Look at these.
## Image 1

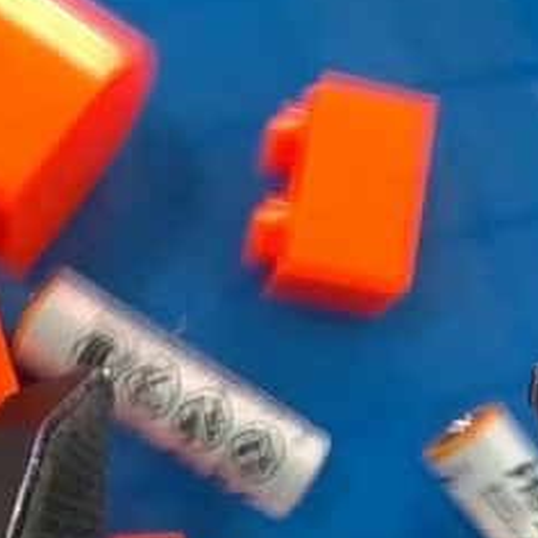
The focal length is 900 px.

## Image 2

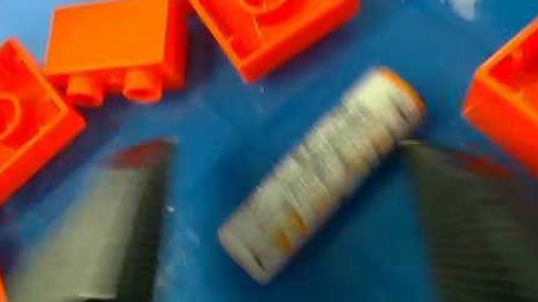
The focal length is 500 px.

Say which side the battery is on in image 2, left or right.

Right.

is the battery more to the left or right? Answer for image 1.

Left.

